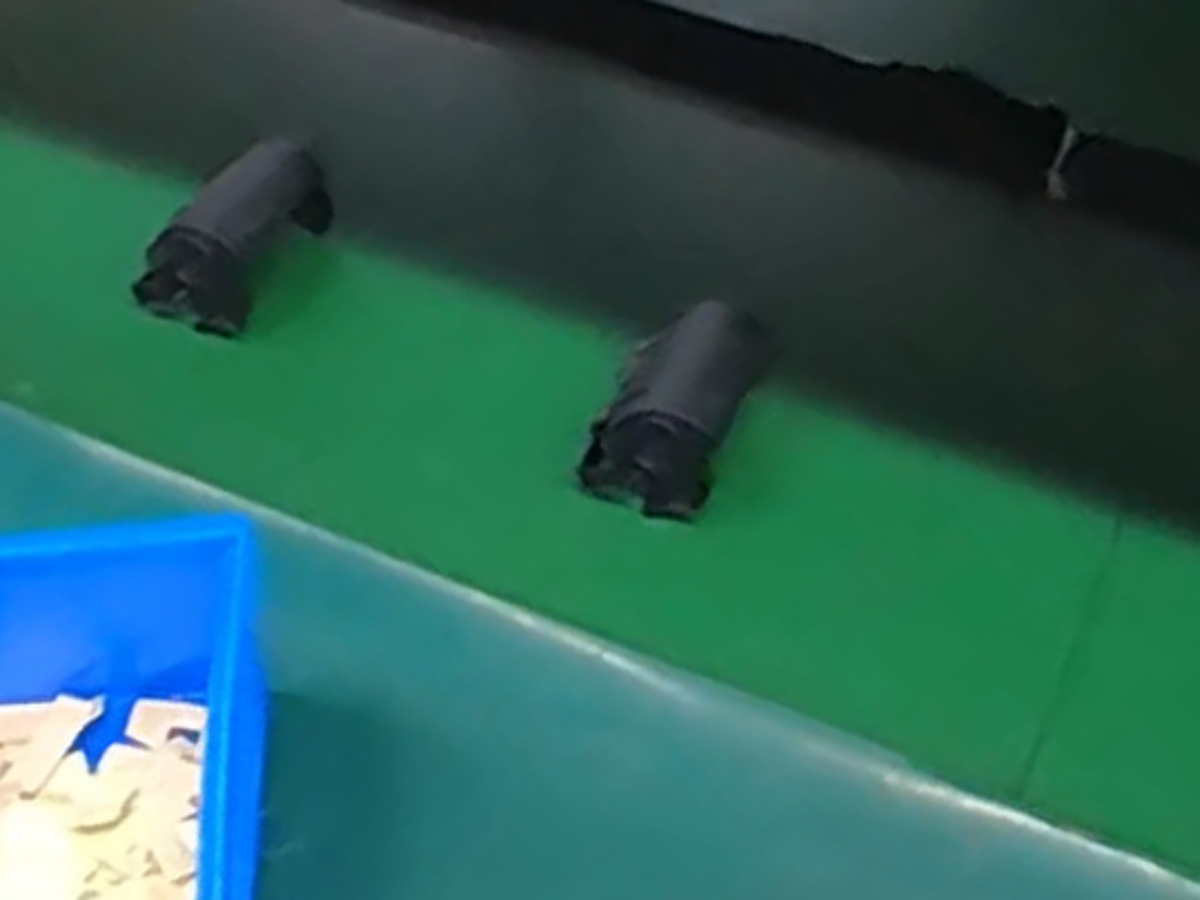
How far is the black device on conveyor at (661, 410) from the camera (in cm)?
51.4
